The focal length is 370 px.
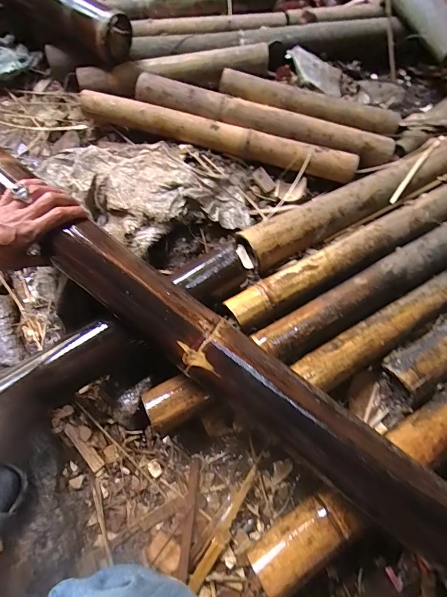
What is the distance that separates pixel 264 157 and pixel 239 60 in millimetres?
236

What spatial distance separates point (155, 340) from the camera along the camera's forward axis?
57.5 centimetres

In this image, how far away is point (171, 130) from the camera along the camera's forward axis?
0.758m

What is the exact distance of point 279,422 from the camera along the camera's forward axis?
0.458 metres

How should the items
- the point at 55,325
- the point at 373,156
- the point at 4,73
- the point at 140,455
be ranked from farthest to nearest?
the point at 4,73
the point at 373,156
the point at 55,325
the point at 140,455

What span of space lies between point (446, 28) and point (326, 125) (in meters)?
0.332

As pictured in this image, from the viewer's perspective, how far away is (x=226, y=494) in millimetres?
559

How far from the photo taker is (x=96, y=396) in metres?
0.603

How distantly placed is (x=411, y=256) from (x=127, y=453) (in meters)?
0.573

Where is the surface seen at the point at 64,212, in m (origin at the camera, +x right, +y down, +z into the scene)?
(-0.217, -0.116, 0.502)

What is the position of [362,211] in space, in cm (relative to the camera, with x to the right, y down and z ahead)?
(26.1, -16.2, 69.3)

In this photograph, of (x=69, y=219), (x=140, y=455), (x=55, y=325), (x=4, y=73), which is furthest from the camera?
(x=4, y=73)

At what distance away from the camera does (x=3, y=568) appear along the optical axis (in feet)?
1.591

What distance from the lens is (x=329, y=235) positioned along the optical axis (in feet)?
2.230

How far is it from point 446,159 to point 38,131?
85.2 cm

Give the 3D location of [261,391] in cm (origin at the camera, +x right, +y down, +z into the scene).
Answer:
(4.6, 11.3, 45.1)

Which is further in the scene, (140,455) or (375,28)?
(375,28)

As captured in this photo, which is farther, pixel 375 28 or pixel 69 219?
pixel 375 28

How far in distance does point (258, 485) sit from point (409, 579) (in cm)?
25.4

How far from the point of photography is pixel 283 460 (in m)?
0.580

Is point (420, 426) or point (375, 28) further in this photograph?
point (375, 28)

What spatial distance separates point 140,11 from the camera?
2.951ft

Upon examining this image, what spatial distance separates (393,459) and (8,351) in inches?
23.23
